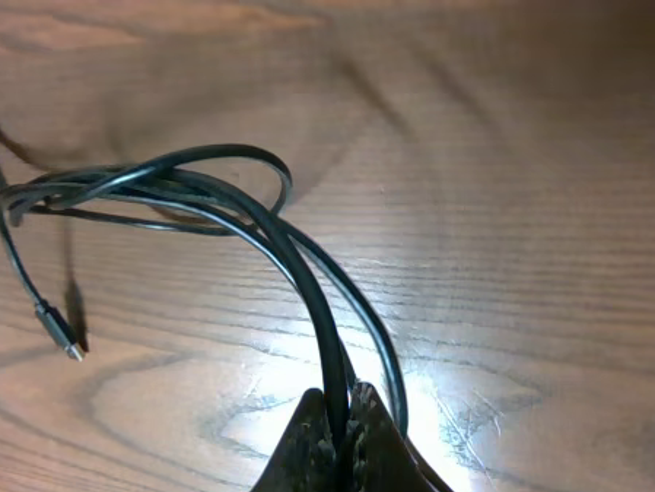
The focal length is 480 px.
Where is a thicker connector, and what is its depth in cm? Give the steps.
Location: (56, 323)
Edges: (39, 304), (82, 359)
Span in pixels = sqrt((82 - 39)**2 + (359 - 304)**2) = 70 px
True span ~ 4.4 cm
Depth = focal length * true span / span in pixels = 480 * 4.4 / 70 = 30.2 cm
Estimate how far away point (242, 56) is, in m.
0.24
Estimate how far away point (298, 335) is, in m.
0.26
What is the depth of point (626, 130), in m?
0.20
